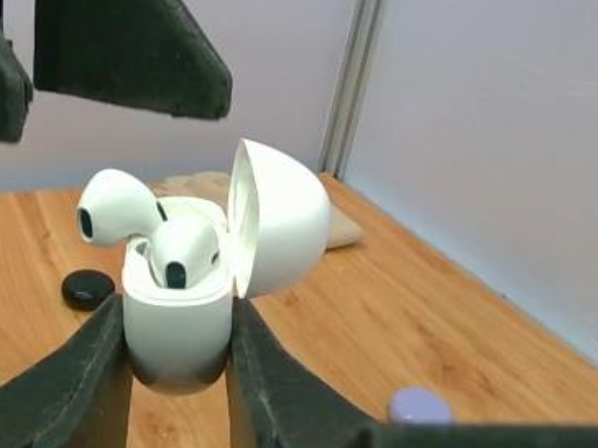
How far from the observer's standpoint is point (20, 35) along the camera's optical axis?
68.1 cm

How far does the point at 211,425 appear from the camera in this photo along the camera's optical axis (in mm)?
470

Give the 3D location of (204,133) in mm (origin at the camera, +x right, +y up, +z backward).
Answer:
(-131, 124, -870)

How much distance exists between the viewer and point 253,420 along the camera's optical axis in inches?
3.13

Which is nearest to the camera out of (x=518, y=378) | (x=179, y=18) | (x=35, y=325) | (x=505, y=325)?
(x=179, y=18)

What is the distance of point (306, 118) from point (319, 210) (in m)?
0.847

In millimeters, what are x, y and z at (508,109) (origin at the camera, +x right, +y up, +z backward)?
(230, 128, -752)

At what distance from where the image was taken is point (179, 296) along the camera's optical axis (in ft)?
0.357

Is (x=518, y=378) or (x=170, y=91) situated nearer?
(x=170, y=91)

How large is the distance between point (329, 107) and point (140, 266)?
34.52 inches

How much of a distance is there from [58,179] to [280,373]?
753 millimetres

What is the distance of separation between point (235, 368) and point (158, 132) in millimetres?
764

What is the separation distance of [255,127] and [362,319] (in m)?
0.376

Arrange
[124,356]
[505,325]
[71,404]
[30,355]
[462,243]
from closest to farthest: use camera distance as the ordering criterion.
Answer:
[71,404]
[124,356]
[30,355]
[505,325]
[462,243]

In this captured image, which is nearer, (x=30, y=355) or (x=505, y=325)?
(x=30, y=355)

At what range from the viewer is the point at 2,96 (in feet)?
0.354

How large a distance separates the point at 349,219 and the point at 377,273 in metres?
0.136

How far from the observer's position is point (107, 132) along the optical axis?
31.12 inches

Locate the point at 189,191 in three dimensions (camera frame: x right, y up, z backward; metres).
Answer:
(-0.120, 0.036, -0.688)

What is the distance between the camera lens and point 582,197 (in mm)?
691

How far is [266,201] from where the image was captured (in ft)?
0.393

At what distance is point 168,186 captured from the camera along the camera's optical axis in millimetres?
752

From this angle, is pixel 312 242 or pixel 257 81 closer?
pixel 312 242
